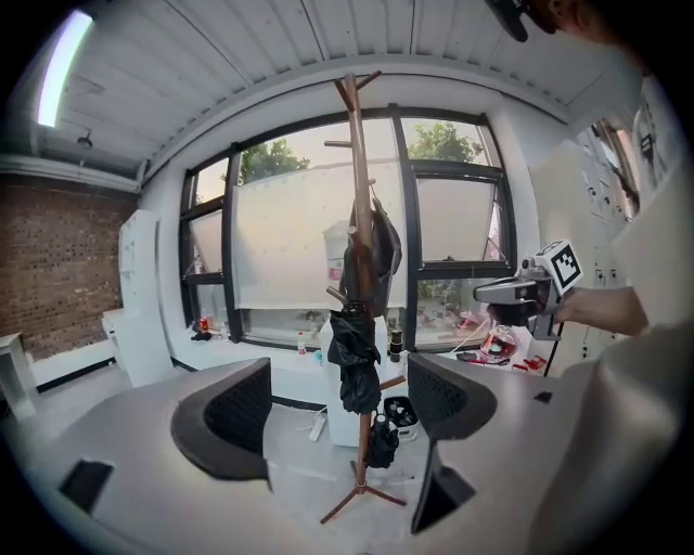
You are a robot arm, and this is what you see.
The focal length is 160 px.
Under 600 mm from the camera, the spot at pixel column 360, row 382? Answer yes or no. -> yes
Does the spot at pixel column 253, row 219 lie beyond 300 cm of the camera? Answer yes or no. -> no
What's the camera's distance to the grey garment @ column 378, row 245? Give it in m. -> 0.342 m or so.
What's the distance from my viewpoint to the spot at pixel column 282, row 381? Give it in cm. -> About 114.2 cm.
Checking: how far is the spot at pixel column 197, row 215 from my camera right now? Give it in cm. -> Maybe 150.5 cm.
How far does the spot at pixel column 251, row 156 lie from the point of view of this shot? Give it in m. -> Somewhere near 1.392 m.
